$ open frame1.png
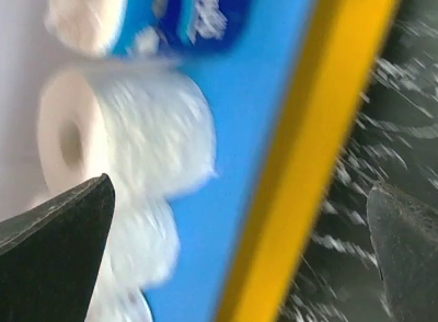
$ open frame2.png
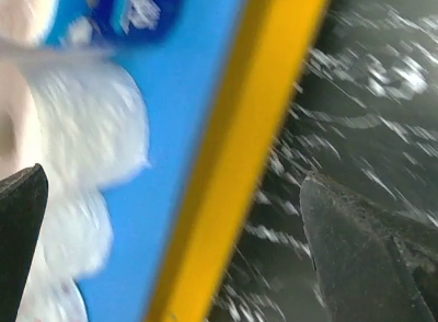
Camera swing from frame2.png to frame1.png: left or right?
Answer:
left
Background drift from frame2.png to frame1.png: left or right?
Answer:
right
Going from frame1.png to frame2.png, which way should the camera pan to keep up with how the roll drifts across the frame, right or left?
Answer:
left
